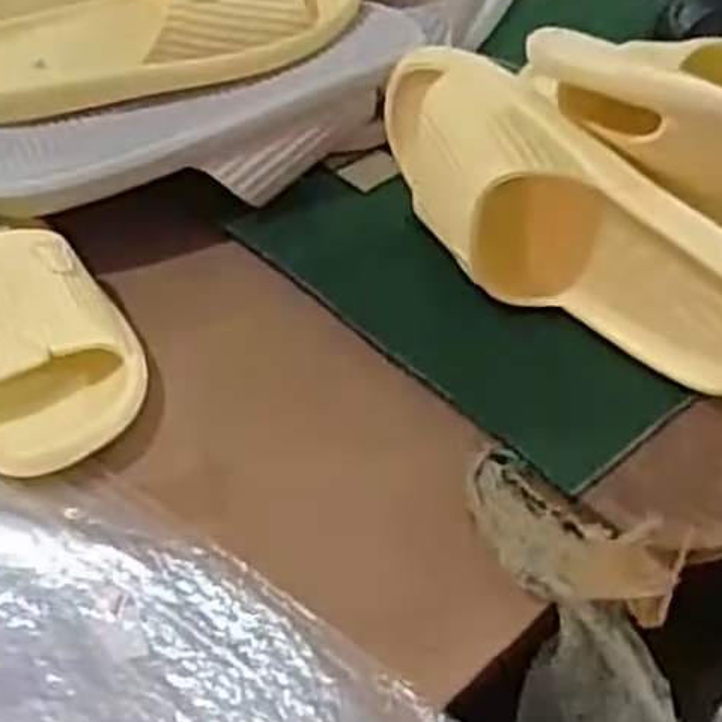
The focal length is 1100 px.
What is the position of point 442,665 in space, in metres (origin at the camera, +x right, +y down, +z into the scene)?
(0.035, 0.132, 0.479)

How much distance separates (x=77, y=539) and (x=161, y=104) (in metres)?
0.27

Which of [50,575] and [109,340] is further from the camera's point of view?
[109,340]

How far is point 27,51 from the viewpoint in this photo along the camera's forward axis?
646mm

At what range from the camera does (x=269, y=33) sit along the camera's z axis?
63.7 centimetres

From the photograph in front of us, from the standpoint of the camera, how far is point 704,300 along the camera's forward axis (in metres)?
0.54

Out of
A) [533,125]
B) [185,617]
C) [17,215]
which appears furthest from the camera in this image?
[17,215]

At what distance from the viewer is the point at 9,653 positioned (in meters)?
0.48

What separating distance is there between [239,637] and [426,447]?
0.13 m

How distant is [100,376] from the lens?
57.4cm

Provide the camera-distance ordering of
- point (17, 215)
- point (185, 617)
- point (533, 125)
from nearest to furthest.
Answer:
point (185, 617) < point (533, 125) < point (17, 215)

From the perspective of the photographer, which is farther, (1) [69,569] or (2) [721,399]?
(2) [721,399]

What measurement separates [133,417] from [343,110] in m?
0.23

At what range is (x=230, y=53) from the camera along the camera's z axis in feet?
2.07

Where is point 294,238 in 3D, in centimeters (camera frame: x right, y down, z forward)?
(-4.2, -7.6, 67.8)

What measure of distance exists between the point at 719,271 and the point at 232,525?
0.26 metres

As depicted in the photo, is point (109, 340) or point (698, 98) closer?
point (698, 98)

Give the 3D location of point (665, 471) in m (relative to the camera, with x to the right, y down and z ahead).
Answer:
(0.146, 0.053, 0.538)

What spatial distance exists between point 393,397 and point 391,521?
7.3cm

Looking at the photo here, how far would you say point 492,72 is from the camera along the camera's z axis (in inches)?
22.66

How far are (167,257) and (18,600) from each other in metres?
0.24

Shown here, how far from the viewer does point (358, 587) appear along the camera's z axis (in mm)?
506

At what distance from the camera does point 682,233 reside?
530 millimetres
